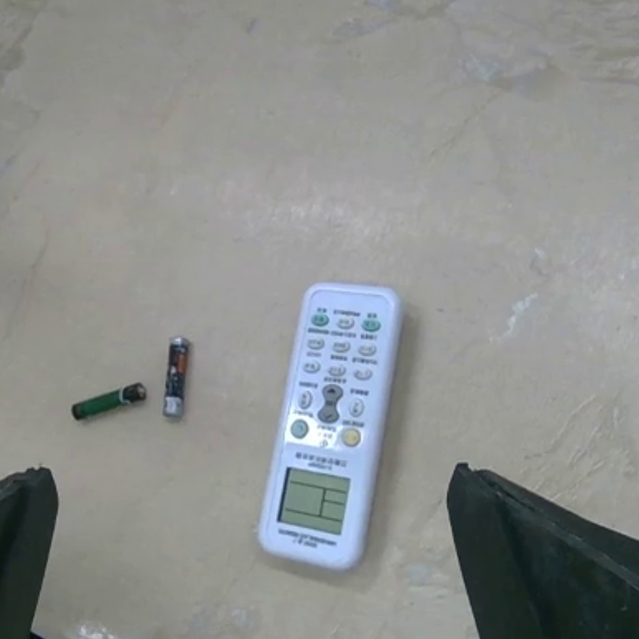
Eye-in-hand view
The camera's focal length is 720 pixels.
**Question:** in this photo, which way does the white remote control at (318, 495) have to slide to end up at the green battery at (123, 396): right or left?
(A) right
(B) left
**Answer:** B

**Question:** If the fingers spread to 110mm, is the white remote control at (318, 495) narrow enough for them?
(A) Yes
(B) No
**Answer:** A

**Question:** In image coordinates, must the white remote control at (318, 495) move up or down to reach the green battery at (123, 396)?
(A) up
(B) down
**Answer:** A

